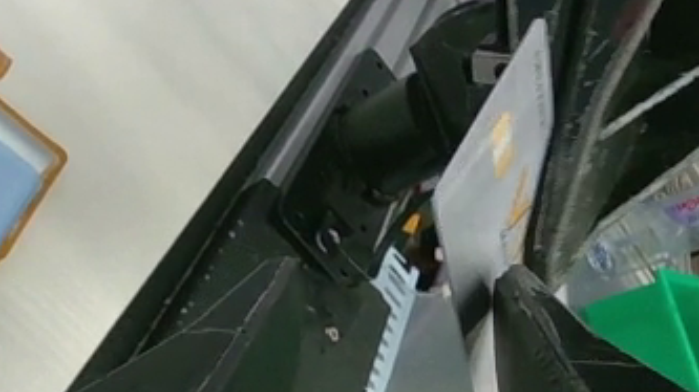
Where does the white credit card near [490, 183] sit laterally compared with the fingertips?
1.7 centimeters right.
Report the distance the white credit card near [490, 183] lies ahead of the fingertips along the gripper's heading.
1.0 centimeters.
